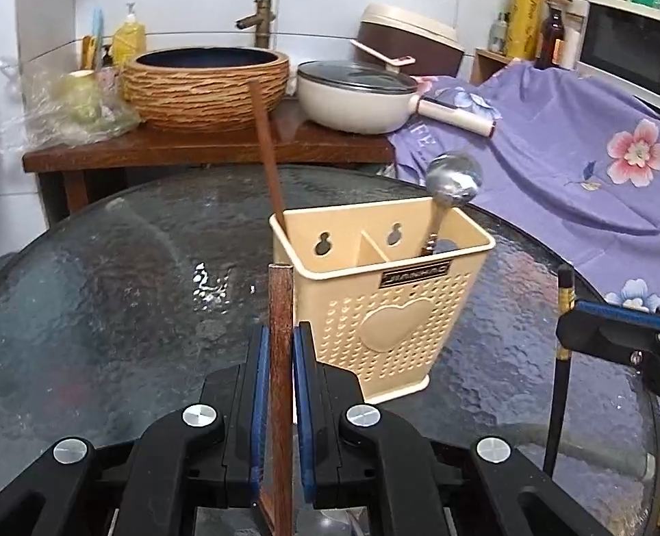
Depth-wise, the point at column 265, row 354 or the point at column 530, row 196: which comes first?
the point at column 265, row 354
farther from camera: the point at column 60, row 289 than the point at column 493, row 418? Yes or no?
yes
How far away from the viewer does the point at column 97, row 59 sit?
35.0 inches
